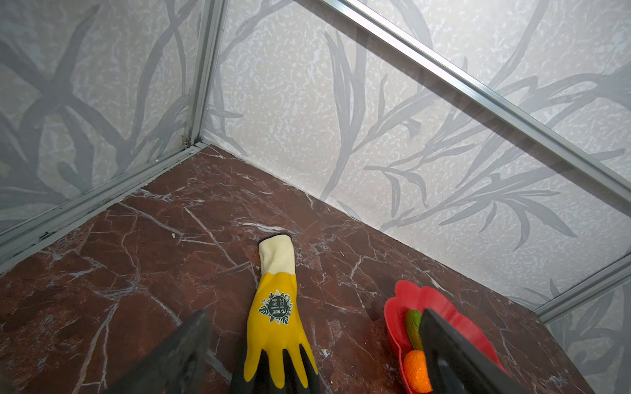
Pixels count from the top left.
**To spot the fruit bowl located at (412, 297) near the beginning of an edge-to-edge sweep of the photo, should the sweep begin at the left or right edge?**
Right.

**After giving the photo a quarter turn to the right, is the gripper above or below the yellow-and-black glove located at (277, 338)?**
Below.

